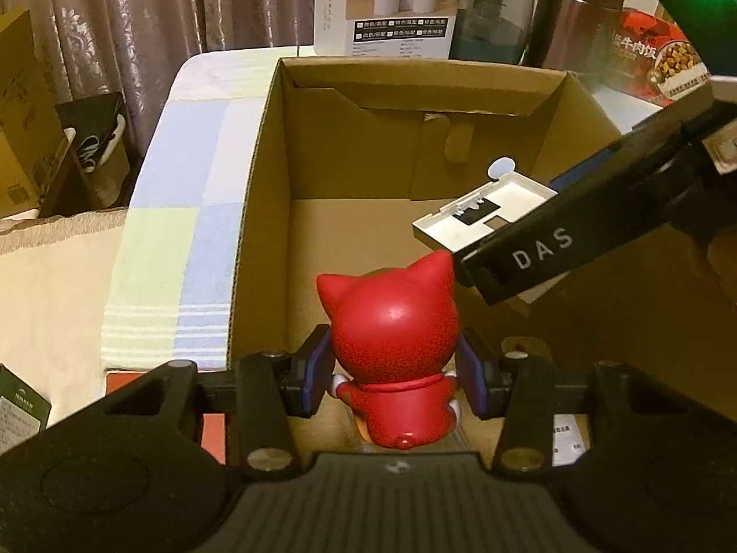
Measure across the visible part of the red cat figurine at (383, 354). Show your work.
True span ≈ 3.8 cm
Opposite edges: (338, 360), (456, 345)
Span in the image = √((456 − 338)² + (360 − 345)²) = 119 px
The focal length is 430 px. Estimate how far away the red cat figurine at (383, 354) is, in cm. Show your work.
Depth = focal length × true span / span in the image = 430 × 3.8 / 119 = 13.7 cm
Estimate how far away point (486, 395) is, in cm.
10.1
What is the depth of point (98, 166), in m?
1.078
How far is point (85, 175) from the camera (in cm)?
101.0
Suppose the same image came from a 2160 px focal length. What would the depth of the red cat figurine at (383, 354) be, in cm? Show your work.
Depth = focal length × true span / span in the image = 2160 × 3.8 / 119 = 69.0 cm
